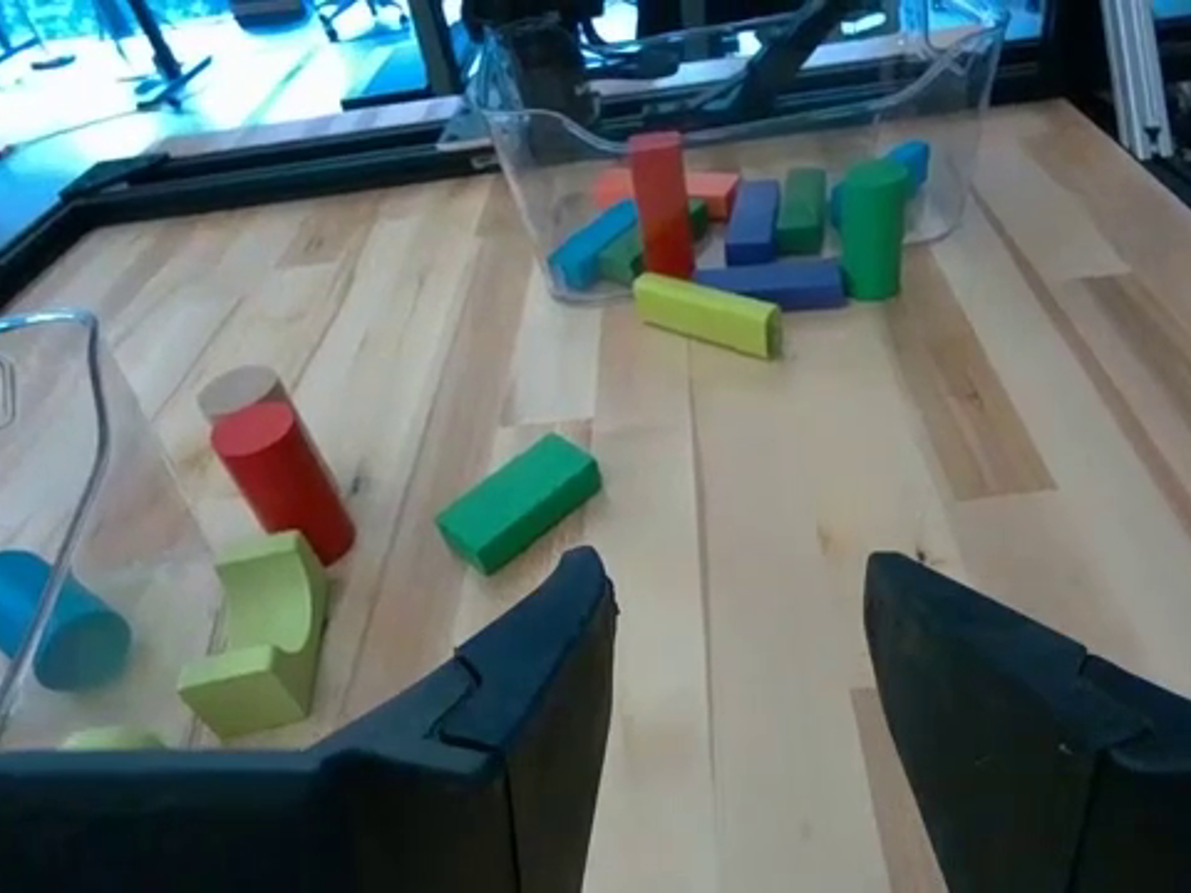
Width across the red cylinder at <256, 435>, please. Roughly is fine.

3 cm.

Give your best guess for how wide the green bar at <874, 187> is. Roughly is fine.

3 cm.

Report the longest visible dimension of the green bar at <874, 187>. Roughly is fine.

6 cm.

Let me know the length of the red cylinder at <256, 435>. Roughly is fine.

7 cm.

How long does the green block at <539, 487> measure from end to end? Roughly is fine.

6 cm.

